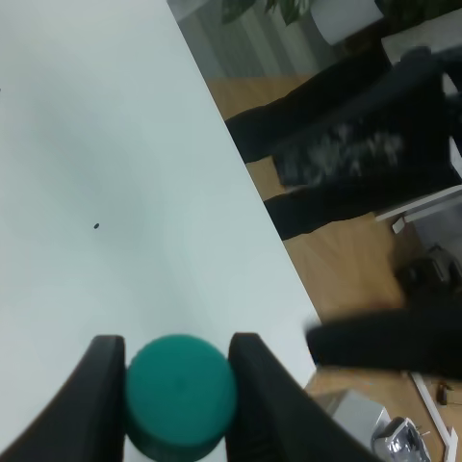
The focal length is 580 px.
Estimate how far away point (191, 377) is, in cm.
10.5
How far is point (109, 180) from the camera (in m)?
0.490
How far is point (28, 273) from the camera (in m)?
0.385
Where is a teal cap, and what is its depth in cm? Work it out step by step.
Pixel: (180, 390)
Opposite edges: (126, 397), (236, 397)
Span in pixels = 236 - 126 = 110 px
Physical span ≈ 2.0 cm
Distance = focal length · physical span / span in pixels = 580 · 2.0 / 110 = 10.5 cm
